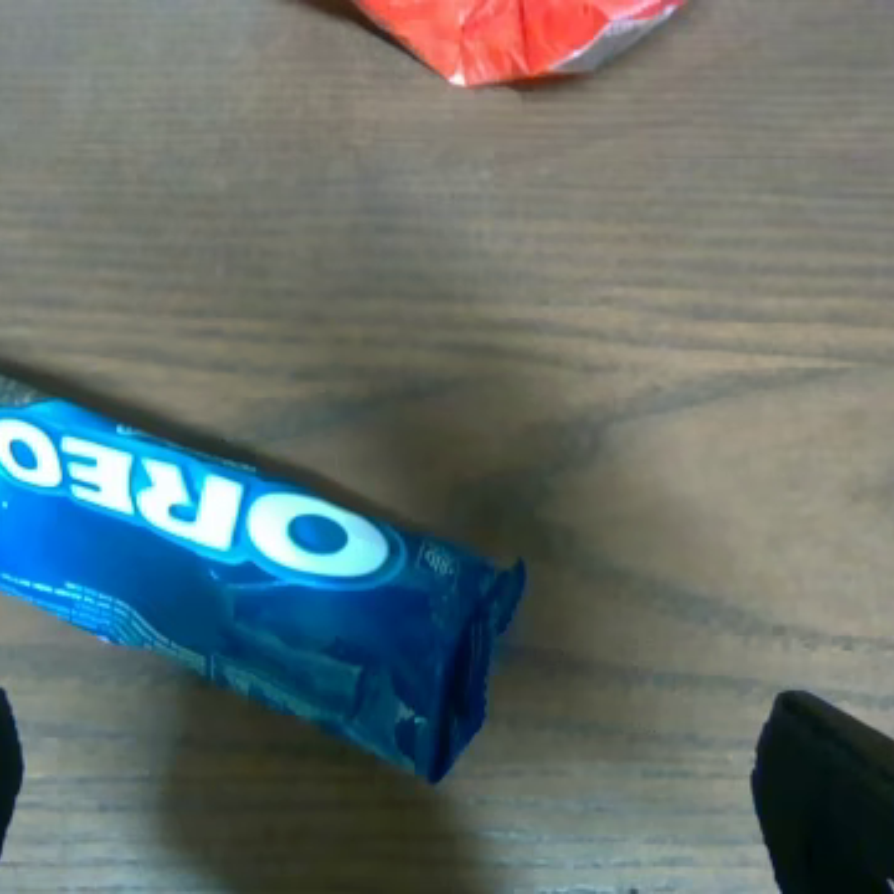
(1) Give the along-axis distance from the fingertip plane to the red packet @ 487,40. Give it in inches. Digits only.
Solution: 7.7
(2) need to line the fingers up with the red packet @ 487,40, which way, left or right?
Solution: right
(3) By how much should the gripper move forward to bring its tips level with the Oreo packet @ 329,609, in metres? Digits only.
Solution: 0.057
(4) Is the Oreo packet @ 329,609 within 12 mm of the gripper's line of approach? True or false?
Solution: false
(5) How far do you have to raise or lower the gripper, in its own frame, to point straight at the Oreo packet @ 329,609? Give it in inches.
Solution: 1.0 down
